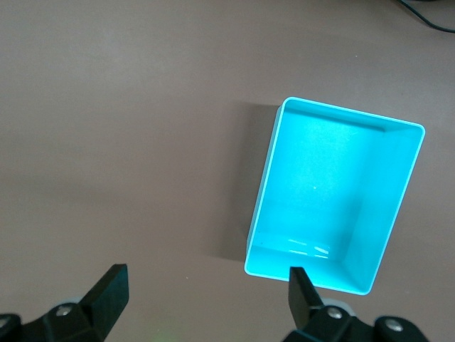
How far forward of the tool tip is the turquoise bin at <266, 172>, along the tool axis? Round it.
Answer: 31 cm.
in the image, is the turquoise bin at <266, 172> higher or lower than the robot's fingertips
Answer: Higher.
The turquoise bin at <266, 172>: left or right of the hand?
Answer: Right.
